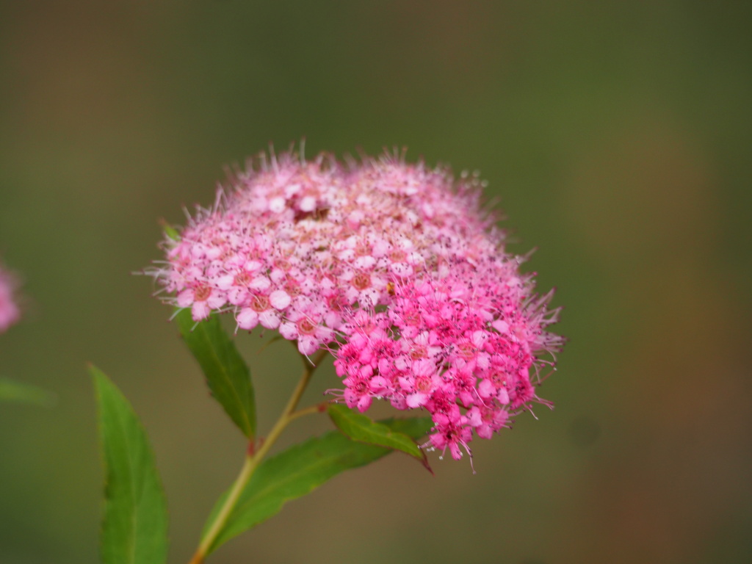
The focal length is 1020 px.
[request] How far is the green leaf @ x=302, y=475 from me, looking through this camera?
(a) 306 mm (b) 212 mm (c) 147 mm (d) 101 mm
[reply] (c) 147 mm
[request] From where this photo was taken, how far away is the spot at pixel x=427, y=226?
(a) 325 mm (b) 154 mm
[reply] (b) 154 mm
[request] Kindly provide the distance between the green leaf @ x=302, y=475 and the spot at pixel x=427, y=226.
(a) 11 mm (b) 21 mm (c) 5 mm (d) 41 mm
[reply] (d) 41 mm
[request] What distance is the spot at pixel x=326, y=297 from the camera at?
(a) 249 mm (b) 142 mm
[reply] (b) 142 mm
[request] If I'm looking through this camera, how far away is the spot at pixel x=308, y=322?
(a) 199 mm (b) 139 mm
[reply] (b) 139 mm
[request] Guess how far the spot at pixel x=219, y=250 is from the lens.
(a) 147 mm (b) 228 mm
[reply] (a) 147 mm
